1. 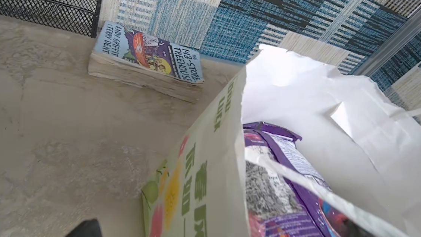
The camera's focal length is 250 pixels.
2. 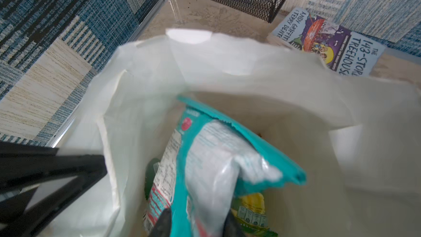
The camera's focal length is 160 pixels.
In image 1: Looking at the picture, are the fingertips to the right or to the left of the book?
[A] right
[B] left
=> A
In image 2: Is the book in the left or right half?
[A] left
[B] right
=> B
